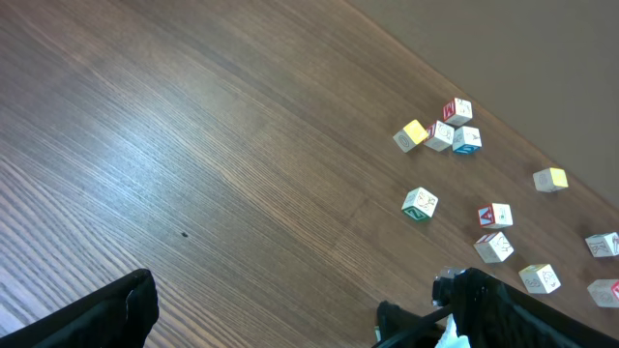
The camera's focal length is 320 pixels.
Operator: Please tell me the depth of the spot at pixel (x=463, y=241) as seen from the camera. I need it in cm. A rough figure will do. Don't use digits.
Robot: Forty-four centimetres.
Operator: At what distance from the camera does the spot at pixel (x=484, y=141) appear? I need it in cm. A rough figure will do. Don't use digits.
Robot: Fifty-one centimetres.
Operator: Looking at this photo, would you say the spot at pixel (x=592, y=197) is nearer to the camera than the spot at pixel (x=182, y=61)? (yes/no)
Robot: No.
